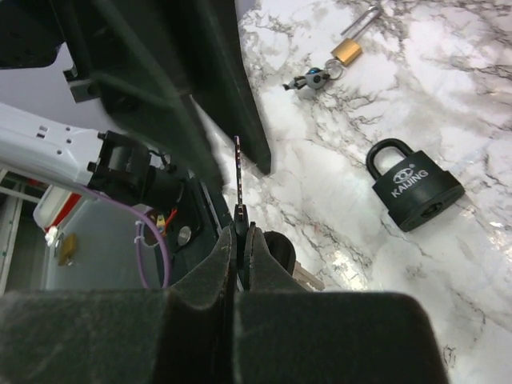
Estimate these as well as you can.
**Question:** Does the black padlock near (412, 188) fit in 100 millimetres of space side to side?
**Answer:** Yes

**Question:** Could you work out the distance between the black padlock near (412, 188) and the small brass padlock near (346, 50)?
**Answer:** Just about 213 millimetres.

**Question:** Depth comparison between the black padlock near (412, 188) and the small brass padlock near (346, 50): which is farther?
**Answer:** The small brass padlock.

